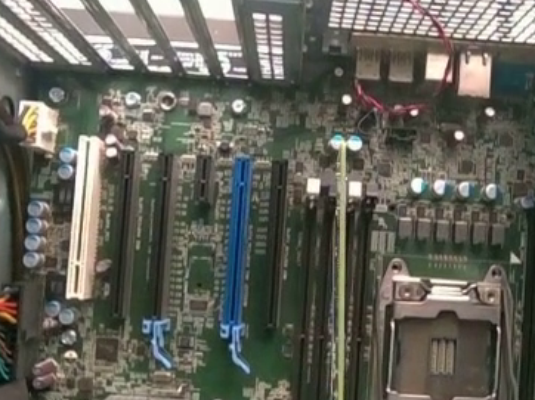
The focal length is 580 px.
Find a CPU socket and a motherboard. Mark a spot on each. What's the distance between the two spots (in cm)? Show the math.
CPU socket: pixel (445, 335), depth ≈ 32.1 cm
Motherboard: pixel (280, 269), depth ≈ 31.5 cm
Offset in the image plane ≈ 9.8 cm
Depth offset = 32.1 − 31.5 = 0.6 cm
Distance = √(offset in the image plane² + depth offset²) = √(9.8² + 0.6²) = 9.8 cm
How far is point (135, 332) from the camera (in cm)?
31.8
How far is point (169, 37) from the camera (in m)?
0.27
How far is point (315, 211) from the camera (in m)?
0.32
